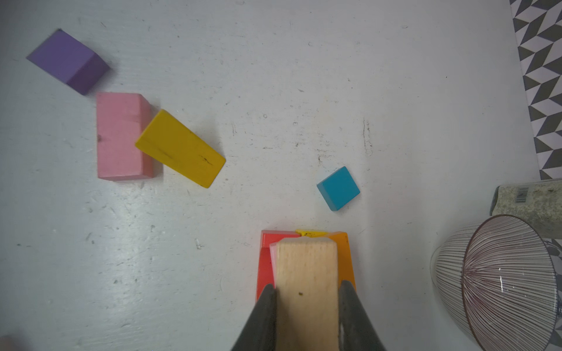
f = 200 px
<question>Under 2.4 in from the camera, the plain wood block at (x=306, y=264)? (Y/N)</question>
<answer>N.</answer>
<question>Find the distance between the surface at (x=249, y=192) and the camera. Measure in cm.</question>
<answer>17.8 cm, roughly.</answer>
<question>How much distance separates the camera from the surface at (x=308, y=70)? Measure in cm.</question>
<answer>Maybe 21.2 cm.</answer>
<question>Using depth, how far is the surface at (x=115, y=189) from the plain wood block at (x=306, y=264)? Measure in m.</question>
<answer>My estimate is 0.166 m.</answer>
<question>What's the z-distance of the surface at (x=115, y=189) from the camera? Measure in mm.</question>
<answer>That's 152 mm.</answer>
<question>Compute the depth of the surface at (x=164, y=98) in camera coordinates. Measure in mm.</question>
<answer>The camera is 171 mm from the surface at (x=164, y=98).</answer>
